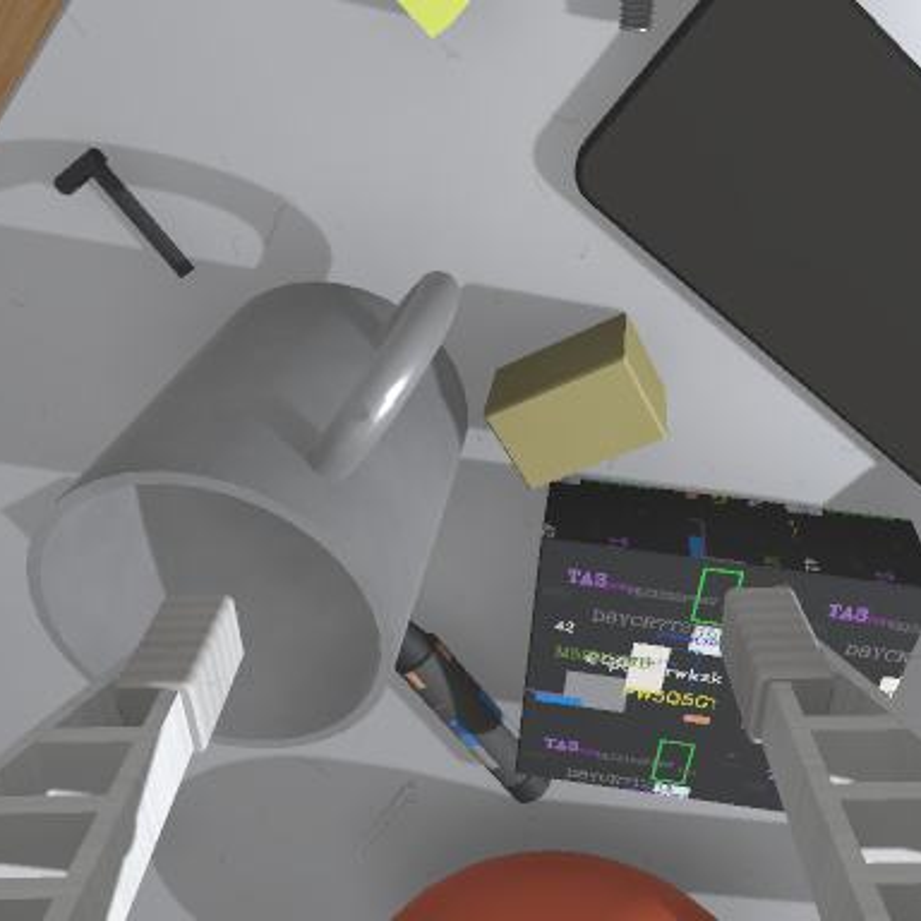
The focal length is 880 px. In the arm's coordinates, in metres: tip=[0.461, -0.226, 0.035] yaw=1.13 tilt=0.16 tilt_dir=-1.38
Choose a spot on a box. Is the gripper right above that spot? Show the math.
Box: at (658, 627)
Where the gripper would land: (553, 287)
Error right in the picture: about 0.035 m
Error up in the picture: about -0.094 m
Picture right, in the arm's axes = (cos(yaw), sin(yaw)) = (cos(1.13), sin(1.13)) = (0.427, 0.904)
Picture up, in the arm's axes = (-sin(yaw), cos(yaw)) = (-0.904, 0.427)
Move = error right * picture right + error up * picture up = 0.035 * (0.427, 0.904) + (-0.094) * (-0.904, 0.427) = (0.100, -0.008) m
Target = tip + move = (0.461, -0.226) + (0.100, -0.008) = (0.561, -0.234) m
Length of the move = sqrt(0.100^2 + (-0.008)^2) = 0.100 m
Lined up (within 0.02 m)? 0.100 >= 0.02, so no
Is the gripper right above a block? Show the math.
Block: at (576, 404)
Where the gripper would land: (553, 287)
Error right in the picture: about 0.009 m
Error up in the picture: about -0.021 m
Picture right, in the arm's axes = (cos(yaw), sin(yaw)) = (cos(1.13), sin(1.13)) = (0.427, 0.904)
Picture up, in the arm's axes = (-sin(yaw), cos(yaw)) = (-0.904, 0.427)
Move = error right * picture right + error up * picture up = 0.009 * (0.427, 0.904) + (-0.021) * (-0.904, 0.427) = (0.023, -0.001) m
Target = tip + move = (0.461, -0.226) + (0.023, -0.001) = (0.484, -0.227) m
Length of the move = sqrt(0.023^2 + (-0.001)^2) = 0.023 m
Lined up (within 0.02 m)? 0.023 >= 0.02, so no
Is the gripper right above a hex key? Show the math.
Hex key: at (123, 200)
Where the gripper would land: (553, 287)
Error right in the picture: about -0.118 m
Error up in the picture: about 0.023 m
Picture right, in the arm's axes = (cos(yaw), sin(yaw)) = (cos(1.13), sin(1.13)) = (0.427, 0.904)
Picture up, in the arm's axes = (-sin(yaw), cos(yaw)) = (-0.904, 0.427)
Move = error right * picture right + error up * picture up = -0.118 * (0.427, 0.904) + 0.023 * (-0.904, 0.427) = (-0.071, -0.097) m
Target = tip + move = (0.461, -0.226) + (-0.071, -0.097) = (0.390, -0.323) m
Length of the move = sqrt((-0.071)^2 + (-0.097)^2) = 0.120 m
Lined up (within 0.02 m)? 0.120 >= 0.02, so no
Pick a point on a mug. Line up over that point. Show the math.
Mug: at (272, 461)
Where the gripper would land: (553, 287)
Error right in the picture: about -0.051 m
Error up in the picture: about -0.005 m
Picture right, in the arm's axes = (cos(yaw), sin(yaw)) = (cos(1.13), sin(1.13)) = (0.427, 0.904)
Picture up, in the arm's axes = (-sin(yaw), cos(yaw)) = (-0.904, 0.427)
Move = error right * picture right + error up * picture up = -0.051 * (0.427, 0.904) + (-0.005) * (-0.904, 0.427) = (-0.017, -0.048) m
Target = tip + move = (0.461, -0.226) + (-0.017, -0.048) = (0.444, -0.274) m
Length of the move = sqrt((-0.017)^2 + (-0.048)^2) = 0.051 m
Already lined up (within 0.02 m)? 0.051 >= 0.02, so no
